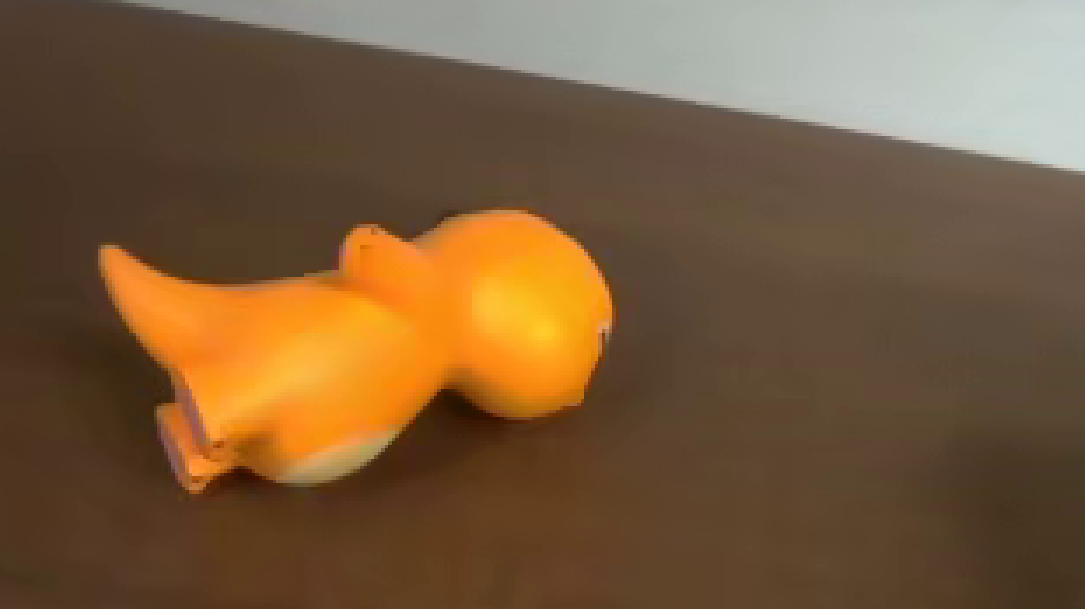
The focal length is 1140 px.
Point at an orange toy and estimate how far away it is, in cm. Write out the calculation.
Pixel: (313, 358)
Endpoints: (164, 368), (610, 327)
Span in pixels = √((610 - 164)² + (368 - 327)²) = 448 px
Physical span ≈ 13.0 cm
Depth = focal length · physical span / span in pixels = 1140 · 13.0 / 448 = 33.1 cm
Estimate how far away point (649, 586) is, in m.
0.325
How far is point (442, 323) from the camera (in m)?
0.333
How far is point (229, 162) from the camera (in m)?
0.494
